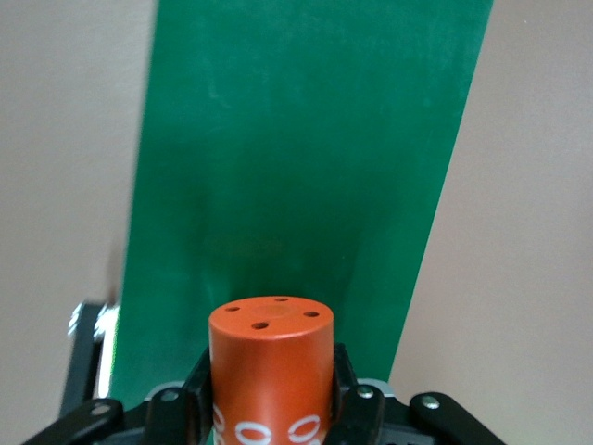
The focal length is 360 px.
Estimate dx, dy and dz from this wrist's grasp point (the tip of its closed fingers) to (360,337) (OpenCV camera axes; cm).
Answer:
(4.4, -0.2, 3.0)

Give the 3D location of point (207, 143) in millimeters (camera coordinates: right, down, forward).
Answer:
(-40, -37, 157)

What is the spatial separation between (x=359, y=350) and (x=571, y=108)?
25.2 cm

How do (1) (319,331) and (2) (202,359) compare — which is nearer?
(1) (319,331)

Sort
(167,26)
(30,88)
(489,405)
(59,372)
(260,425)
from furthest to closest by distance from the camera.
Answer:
(489,405) > (59,372) > (30,88) > (167,26) > (260,425)

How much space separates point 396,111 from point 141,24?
0.154 meters

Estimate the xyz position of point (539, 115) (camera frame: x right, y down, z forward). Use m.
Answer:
(0.184, -0.085, 0.272)

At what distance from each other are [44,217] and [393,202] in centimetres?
20.4

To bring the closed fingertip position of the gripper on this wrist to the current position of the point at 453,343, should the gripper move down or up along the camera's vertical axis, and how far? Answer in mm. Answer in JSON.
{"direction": "down", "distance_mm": 36}

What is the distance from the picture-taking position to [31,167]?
208 millimetres

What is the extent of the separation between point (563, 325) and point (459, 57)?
0.280m

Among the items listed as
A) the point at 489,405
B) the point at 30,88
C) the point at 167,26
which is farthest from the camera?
the point at 489,405

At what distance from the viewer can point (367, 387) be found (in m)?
0.116

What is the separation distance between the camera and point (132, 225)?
159mm

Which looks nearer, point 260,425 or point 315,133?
point 260,425

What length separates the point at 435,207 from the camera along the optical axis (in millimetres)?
185

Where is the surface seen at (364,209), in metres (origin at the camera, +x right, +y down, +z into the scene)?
(0.032, -0.008, 0.178)

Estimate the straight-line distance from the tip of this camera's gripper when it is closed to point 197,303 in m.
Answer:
0.047

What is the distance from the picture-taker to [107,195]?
8.64 inches

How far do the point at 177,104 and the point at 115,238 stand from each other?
115mm

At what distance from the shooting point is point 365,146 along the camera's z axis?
0.172 meters

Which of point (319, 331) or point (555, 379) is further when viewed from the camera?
point (555, 379)

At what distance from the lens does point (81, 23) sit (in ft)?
0.650

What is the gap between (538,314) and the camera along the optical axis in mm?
313

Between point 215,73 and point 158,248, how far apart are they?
0.267ft

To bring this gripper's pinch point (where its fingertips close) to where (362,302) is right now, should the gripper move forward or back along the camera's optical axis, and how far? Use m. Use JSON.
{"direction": "forward", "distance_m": 0.025}

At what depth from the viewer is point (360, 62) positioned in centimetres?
16.2
